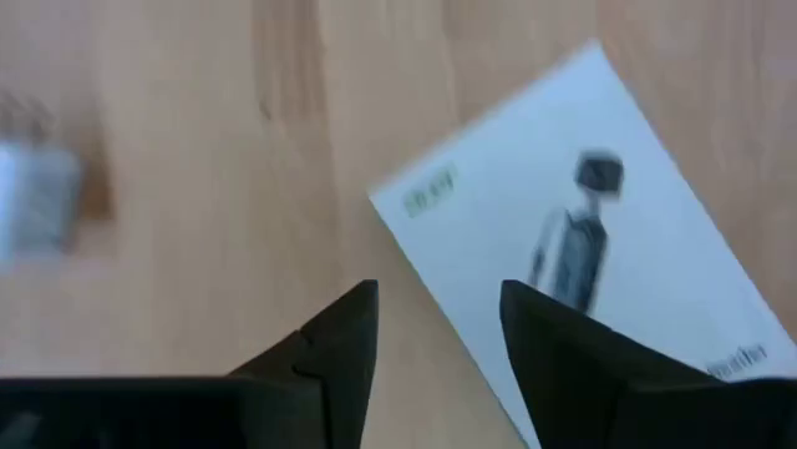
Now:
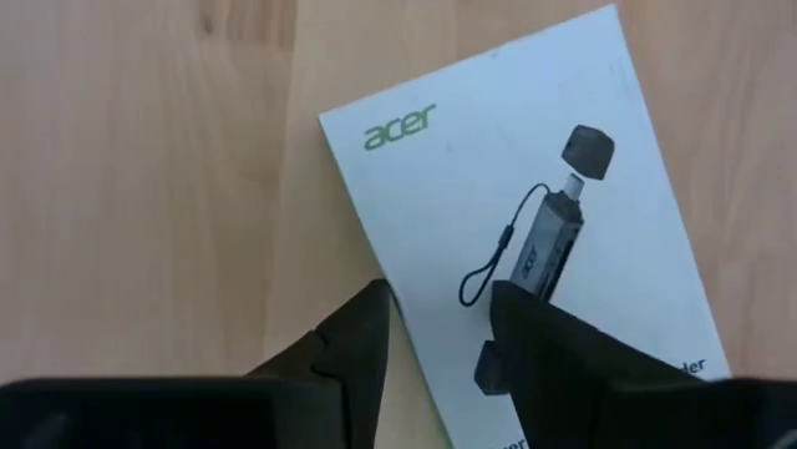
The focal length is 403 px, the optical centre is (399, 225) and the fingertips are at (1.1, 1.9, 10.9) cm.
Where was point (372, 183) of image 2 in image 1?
[420, 243]
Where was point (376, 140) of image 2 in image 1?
[416, 206]
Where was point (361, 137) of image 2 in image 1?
[404, 207]
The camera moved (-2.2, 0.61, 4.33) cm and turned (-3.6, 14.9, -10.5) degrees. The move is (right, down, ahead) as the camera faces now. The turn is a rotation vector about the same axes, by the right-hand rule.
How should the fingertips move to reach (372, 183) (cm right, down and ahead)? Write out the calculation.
In image 1: (420, 243)
Lens distortion: small
Corrected for the turn = (420, 243) rotated by (3.6, -14.9, 10.5) degrees = (313, 212)
Parallax in x = 313 - 372 = -59 px
Pixels from centre = 313 - 399 = -86 px
Depth = (focal length × move right - pixels from centre × move ahead) / parallax = (403 × (-2.2) - (-86) × 4.33) / (-59) = (-886.6 - (-372.38)) / (-59) = -514.22 / (-59) = 8.7 cm
Right of the camera = (x - centre x) × depth / focal length = (372 - 399) × 8.7 / 403 = -0.6 cm
Down from the camera = (y - centre y) × depth / focal length = (183 - 225) × 8.7 / 403 = -0.9 cm
From the fingertips = (right, down, depth) - fingertips = (-0.6, -0.9, 8.7) - (1.1, 1.9, 10.9) = (-1.7, -2.8, -2.2) cm
Would closing now pinch that exact spot? no
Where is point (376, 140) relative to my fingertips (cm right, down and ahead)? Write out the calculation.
In image 1: (416, 206)
Lens distortion: small
Corrected for the turn = (416, 206) rotated by (3.6, -14.9, 10.5) degrees = (316, 174)
Parallax in x = 316 - 376 = -60 px
Pixels from centre = 316 - 399 = -83 px
Depth = (focal length × move right - pixels from centre × move ahead) / parallax = (403 × (-2.2) - (-83) × 4.33) / (-60) = (-886.6 - (-359.39)) / (-60) = -527.21 / (-60) = 8.8 cm
Right of the camera = (x - centre x) × depth / focal length = (376 - 399) × 8.8 / 403 = -0.5 cm
Down from the camera = (y - centre y) × depth / focal length = (140 - 225) × 8.8 / 403 = -1.9 cm
From the fingertips = (right, down, depth) - fingertips = (-0.5, -1.9, 8.8) - (1.1, 1.9, 10.9) = (-1.6, -3.8, -2.1) cm
Would closing now pinch that exact spot? no
